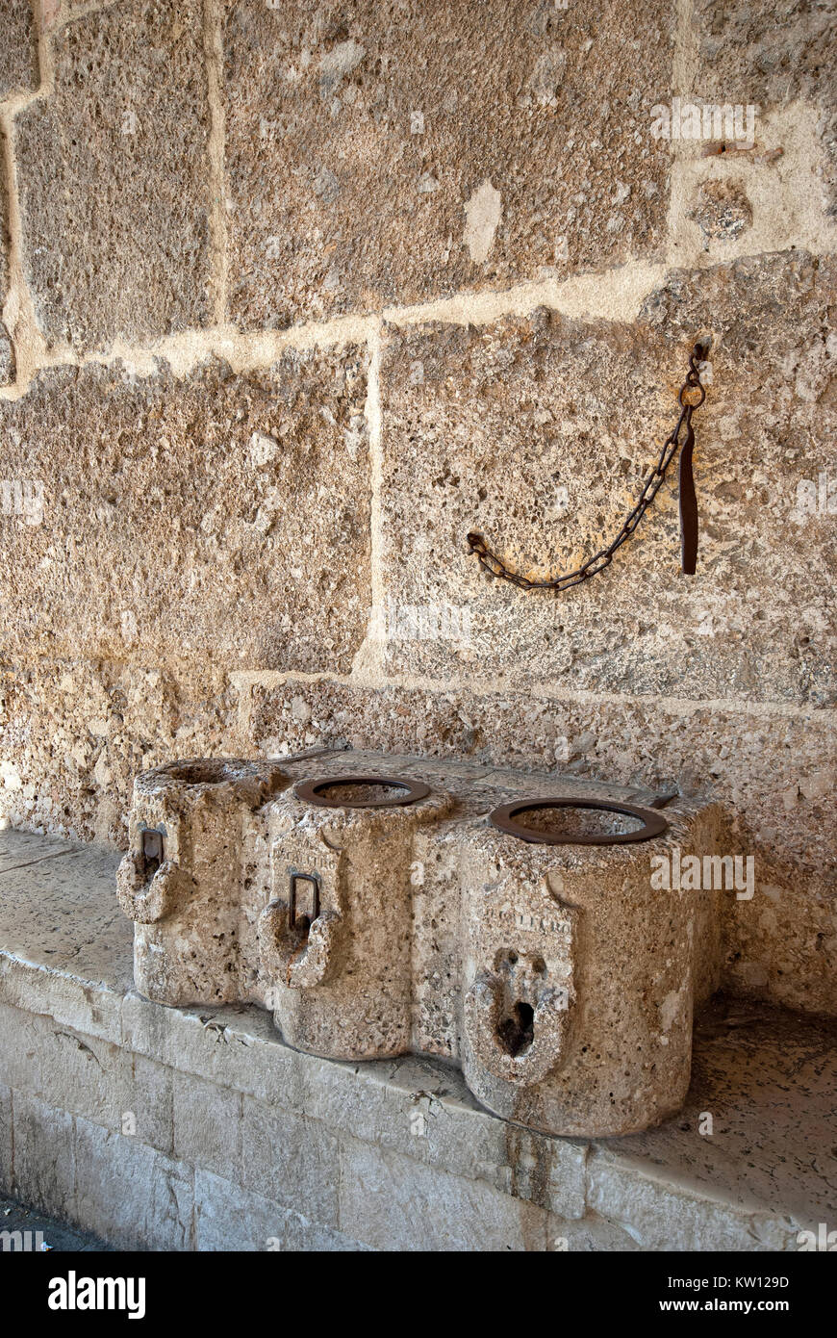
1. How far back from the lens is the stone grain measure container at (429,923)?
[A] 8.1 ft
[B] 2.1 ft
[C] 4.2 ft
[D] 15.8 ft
[A] 8.1 ft
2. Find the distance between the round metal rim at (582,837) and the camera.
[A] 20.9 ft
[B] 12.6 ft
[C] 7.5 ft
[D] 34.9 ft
[C] 7.5 ft
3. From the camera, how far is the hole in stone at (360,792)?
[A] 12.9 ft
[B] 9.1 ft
[B] 9.1 ft
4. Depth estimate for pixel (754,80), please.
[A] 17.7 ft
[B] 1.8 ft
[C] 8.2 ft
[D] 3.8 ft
[C] 8.2 ft
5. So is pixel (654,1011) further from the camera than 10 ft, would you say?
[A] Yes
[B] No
[B] No
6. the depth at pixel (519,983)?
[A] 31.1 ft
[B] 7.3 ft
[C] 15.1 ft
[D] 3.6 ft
[B] 7.3 ft
